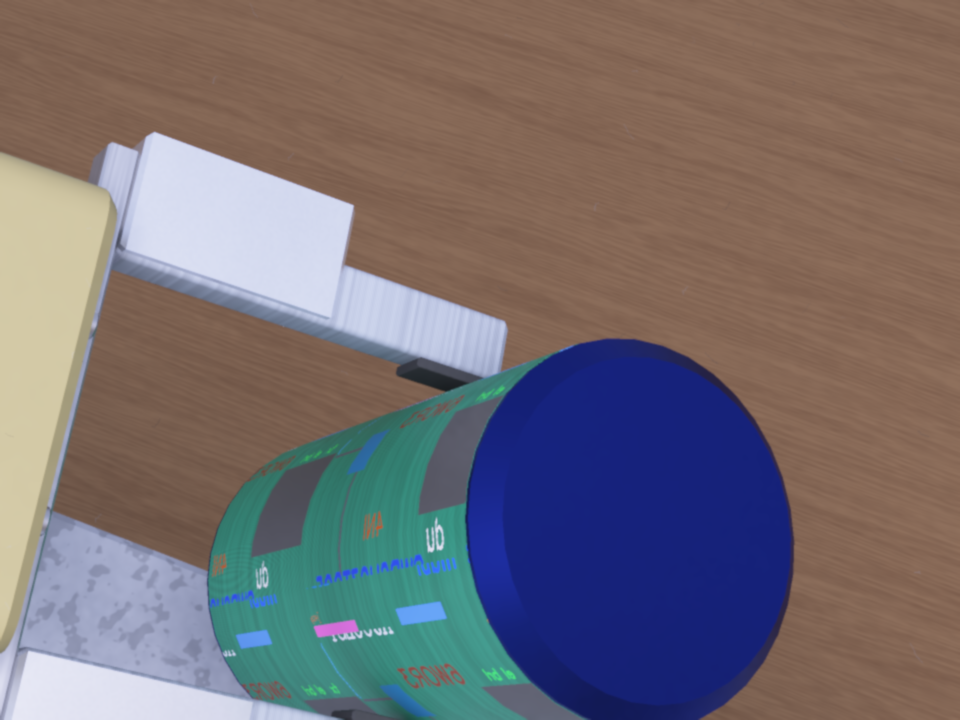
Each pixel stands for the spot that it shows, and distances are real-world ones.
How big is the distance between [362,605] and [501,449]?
49 mm

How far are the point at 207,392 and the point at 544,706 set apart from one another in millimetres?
1075

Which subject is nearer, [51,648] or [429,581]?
[429,581]

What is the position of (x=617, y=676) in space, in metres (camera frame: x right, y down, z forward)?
(0.022, 0.051, 0.292)

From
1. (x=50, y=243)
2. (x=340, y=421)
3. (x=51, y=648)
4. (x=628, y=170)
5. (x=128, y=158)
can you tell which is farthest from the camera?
(x=628, y=170)

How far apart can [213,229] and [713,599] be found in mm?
112

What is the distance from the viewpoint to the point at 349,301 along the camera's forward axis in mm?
345

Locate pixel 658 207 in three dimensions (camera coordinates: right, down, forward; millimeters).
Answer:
(139, -119, 1412)

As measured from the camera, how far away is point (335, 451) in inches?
13.95

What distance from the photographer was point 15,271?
29.2 cm

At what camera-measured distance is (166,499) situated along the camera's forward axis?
131.1cm

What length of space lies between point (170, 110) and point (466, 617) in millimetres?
1219

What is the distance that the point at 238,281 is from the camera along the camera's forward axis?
1.091 feet

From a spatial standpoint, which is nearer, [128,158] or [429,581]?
[429,581]

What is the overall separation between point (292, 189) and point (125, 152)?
3.2 centimetres

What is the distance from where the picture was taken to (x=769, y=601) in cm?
31.0

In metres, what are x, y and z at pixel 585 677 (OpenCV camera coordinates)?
(0.017, 0.051, 0.289)

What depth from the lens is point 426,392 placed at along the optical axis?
1.345 meters

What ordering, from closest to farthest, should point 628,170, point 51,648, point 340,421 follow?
1. point 51,648
2. point 340,421
3. point 628,170

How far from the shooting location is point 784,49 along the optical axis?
1477mm

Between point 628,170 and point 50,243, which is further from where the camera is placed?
point 628,170

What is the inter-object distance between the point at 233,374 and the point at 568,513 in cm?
107.9

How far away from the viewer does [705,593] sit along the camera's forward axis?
0.304 metres
